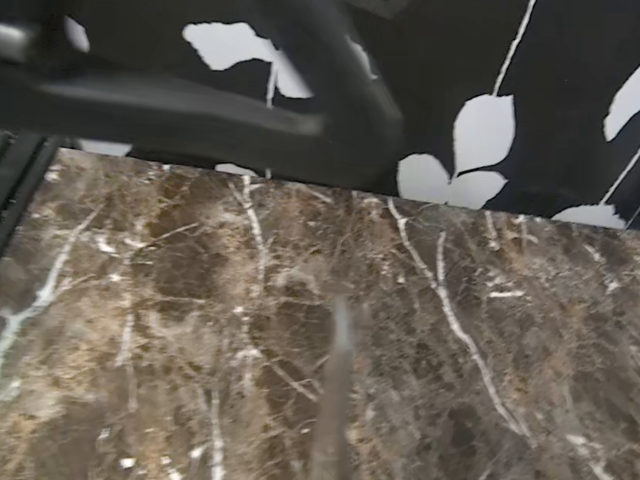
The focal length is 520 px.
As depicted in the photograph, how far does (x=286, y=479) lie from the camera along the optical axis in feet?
1.074

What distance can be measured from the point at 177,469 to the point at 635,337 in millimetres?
442

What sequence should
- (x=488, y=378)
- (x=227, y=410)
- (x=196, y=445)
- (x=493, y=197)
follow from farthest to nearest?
(x=493, y=197)
(x=488, y=378)
(x=227, y=410)
(x=196, y=445)

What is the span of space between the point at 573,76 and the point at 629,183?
0.176 metres

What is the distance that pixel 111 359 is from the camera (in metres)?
0.365

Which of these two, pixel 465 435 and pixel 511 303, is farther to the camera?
pixel 511 303

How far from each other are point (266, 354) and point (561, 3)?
433 millimetres

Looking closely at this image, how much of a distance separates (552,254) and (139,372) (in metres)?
0.446

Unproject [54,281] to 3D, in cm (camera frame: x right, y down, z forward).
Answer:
(-21.4, 3.2, 40.5)

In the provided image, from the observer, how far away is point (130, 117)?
0.302 feet

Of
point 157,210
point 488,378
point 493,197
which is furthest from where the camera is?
point 493,197

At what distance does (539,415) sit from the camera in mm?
411

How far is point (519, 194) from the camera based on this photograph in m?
0.672

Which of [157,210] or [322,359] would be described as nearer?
[322,359]

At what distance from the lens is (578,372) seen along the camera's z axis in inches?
17.89

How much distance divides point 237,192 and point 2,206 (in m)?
0.216

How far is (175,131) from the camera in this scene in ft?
0.311

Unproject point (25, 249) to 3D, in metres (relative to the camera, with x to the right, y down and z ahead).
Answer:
(-0.247, 0.009, 0.424)

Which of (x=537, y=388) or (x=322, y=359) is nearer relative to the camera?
(x=322, y=359)

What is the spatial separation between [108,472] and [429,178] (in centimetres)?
47.8

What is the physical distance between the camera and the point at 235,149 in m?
0.097

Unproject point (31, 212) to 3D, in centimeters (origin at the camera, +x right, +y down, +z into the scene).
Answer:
(-25.8, -2.1, 45.5)

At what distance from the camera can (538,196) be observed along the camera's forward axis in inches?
26.63
